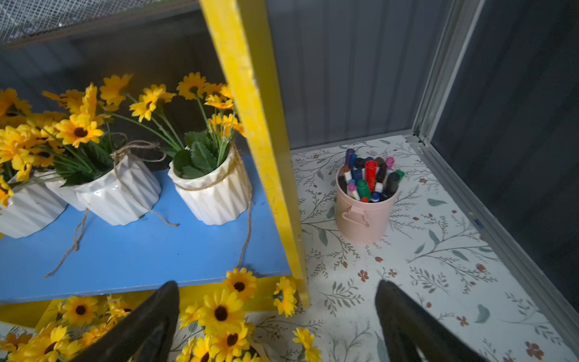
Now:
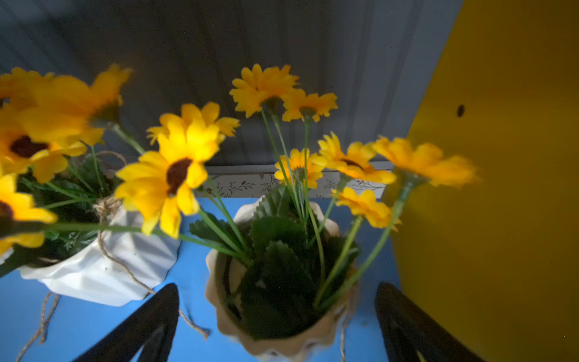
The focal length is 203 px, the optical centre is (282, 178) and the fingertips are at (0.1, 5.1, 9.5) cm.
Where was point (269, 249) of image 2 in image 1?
[193, 144]
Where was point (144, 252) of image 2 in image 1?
[138, 184]
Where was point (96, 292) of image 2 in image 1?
[113, 205]
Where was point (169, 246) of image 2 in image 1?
[154, 188]
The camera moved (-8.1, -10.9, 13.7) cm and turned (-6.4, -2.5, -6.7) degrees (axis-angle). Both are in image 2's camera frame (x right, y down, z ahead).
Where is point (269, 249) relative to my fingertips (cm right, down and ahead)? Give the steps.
Same point in image 1: (193, 144)
Lens distortion: small, but non-square pixels can throw off triangulation
Depth by eye: about 10.0 cm
Right of the camera: about -0.6 cm
Down from the camera: about 3.3 cm
Offset = (right, down, depth) - fingertips = (-0.6, 3.3, 10.0) - (0.1, 5.1, 9.5) = (-0.7, -1.8, 0.5) cm
Between the fingers? maybe
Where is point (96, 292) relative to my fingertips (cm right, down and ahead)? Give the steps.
Same point in image 1: (113, 205)
Lens distortion: small
With the camera's turn undone = (113, 205) rotated by (6.4, 2.5, 6.7) degrees = (127, 163)
Parallax in y = 163 - 292 = -129 px
Pixels from centre = 163 - 178 = -15 px
Depth = (focal length * move down - pixels from centre * move ahead) / parallax = (203 * (-10.9) - (-15) * 13.7) / (-129) = (-2212.7 - (-205.5)) / (-129) = -2007.2 / (-129) = 15.6 cm
Right of the camera: about -14.2 cm
Down from the camera: about 8.3 cm
Offset = (right, down, depth) - fingertips = (-14.2, 8.3, 15.6) - (0.1, 5.1, 9.5) = (-14.3, 3.2, 6.1) cm
Between the fingers? no
